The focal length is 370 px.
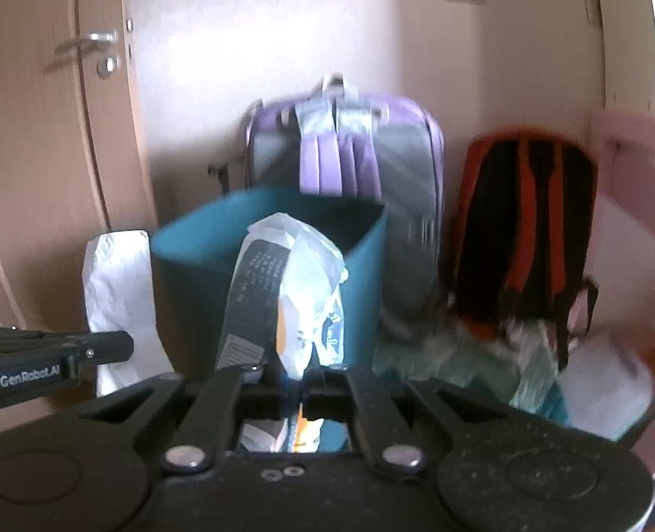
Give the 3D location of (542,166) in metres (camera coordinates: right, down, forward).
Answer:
(0.376, -0.171, 0.540)

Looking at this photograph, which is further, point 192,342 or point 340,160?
point 340,160

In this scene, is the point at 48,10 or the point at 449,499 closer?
the point at 449,499

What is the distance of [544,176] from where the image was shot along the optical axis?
54.2cm

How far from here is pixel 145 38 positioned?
25.54 inches

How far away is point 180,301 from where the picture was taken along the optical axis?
12.88 inches

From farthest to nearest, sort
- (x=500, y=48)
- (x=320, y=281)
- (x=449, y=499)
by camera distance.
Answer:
(x=500, y=48) > (x=320, y=281) > (x=449, y=499)

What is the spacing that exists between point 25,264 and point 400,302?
1.03 m

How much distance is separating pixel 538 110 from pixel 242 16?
0.60 meters

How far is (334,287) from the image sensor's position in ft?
0.42

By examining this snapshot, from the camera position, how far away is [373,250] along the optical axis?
34.2cm

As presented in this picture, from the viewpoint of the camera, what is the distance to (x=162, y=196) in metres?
0.83

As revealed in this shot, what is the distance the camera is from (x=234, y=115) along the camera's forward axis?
0.71 m

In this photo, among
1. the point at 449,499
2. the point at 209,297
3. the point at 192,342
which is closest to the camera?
the point at 449,499

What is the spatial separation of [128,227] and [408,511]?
87.2 centimetres

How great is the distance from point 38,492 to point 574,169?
2.345 feet

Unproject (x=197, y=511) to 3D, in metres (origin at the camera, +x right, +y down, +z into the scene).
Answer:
(-0.018, 0.036, 0.042)

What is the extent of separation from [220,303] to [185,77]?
0.63 meters

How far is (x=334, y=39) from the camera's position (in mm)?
594

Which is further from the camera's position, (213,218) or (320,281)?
(213,218)

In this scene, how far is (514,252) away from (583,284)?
162 mm

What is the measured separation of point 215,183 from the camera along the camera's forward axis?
0.79 m

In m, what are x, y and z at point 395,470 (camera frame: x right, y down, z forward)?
(0.012, 0.034, 0.054)
